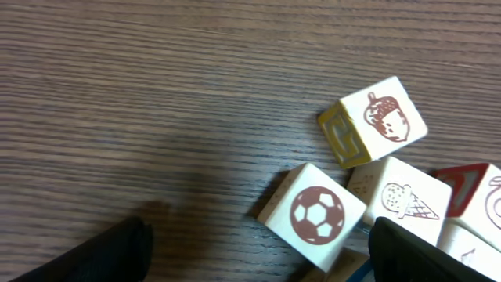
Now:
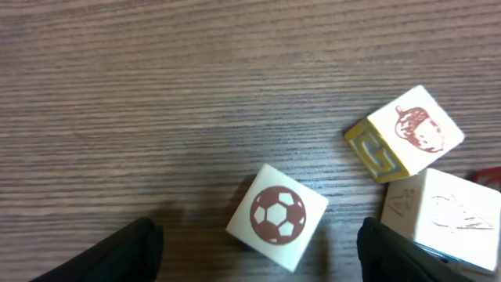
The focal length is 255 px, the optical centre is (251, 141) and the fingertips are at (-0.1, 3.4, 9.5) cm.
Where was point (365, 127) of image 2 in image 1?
[337, 110]
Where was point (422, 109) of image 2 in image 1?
[393, 99]
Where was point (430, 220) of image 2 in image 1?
[382, 205]
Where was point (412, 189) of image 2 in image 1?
[372, 175]
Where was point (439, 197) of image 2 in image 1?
[394, 184]
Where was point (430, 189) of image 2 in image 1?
[387, 176]
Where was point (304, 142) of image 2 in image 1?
[277, 120]
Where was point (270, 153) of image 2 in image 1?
[242, 126]
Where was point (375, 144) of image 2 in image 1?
[344, 128]
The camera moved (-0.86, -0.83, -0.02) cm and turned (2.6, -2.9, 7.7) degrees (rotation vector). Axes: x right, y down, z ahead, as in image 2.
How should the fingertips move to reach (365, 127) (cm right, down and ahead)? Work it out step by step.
In image 1: (337, 110)
Lens distortion: small
Corrected for the turn = (337, 110) rotated by (-2.6, 2.9, -7.7) degrees = (347, 109)
Shift in x = 347 − 365 = -18 px
Pixels from centre = 347 − 251 = 96 px
Depth = (focal length × move right − pixels from centre × move ahead) ÷ shift = (255 × (-0.86) − 96 × (-0.02)) ÷ (-18) = (-219.3 − (-1.92)) ÷ (-18) = -217.38 ÷ (-18) = 12.1 cm
Right of the camera = (x − centre x) × depth ÷ focal length = (365 − 251) × 12.1 ÷ 255 = 5.4 cm
Down from the camera = (y − centre y) × depth ÷ focal length = (127 − 141) × 12.1 ÷ 255 = -0.7 cm
Offset = (right, down, depth) − fingertips = (5.4, -0.7, 12.1) − (-0.1, 3.4, 9.5) = (5.5, -4.1, 2.6) cm
Is that point where the fingertips would close? no
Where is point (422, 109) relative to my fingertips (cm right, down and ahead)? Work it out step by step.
In image 1: (393, 99)
Lens distortion: small
Corrected for the turn = (393, 99) rotated by (-2.6, 2.9, -7.7) degrees = (403, 90)
Shift in x = 403 − 422 = -19 px
Pixels from centre = 403 − 251 = 152 px
Depth = (focal length × move right − pixels from centre × move ahead) ÷ shift = (255 × (-0.86) − 152 × (-0.02)) ÷ (-19) = (-219.3 − (-3.04)) ÷ (-19) = -216.26 ÷ (-19) = 11.4 cm
Right of the camera = (x − centre x) × depth ÷ focal length = (422 − 251) × 11.4 ÷ 255 = 7.6 cm
Down from the camera = (y − centre y) × depth ÷ focal length = (109 − 141) × 11.4 ÷ 255 = -1.4 cm
Offset = (right, down, depth) − fingertips = (7.6, -1.4, 11.4) − (-0.1, 3.4, 9.5) = (7.7, -4.8, 1.9) cm
Is that point where the fingertips would close? no
